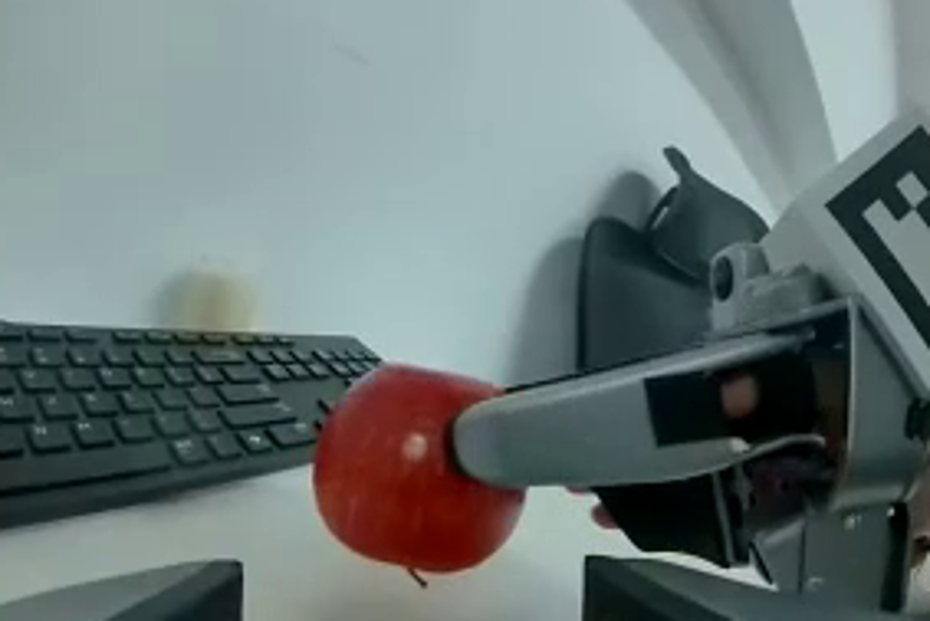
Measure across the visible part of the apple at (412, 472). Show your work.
Physical size ≈ 7.0 cm
Edge pixels: (388, 365), (435, 573)
Apparent size = √((435 - 388)² + (573 - 365)²) = 213 px
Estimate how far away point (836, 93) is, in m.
0.980
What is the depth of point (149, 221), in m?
0.357
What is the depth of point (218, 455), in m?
0.223
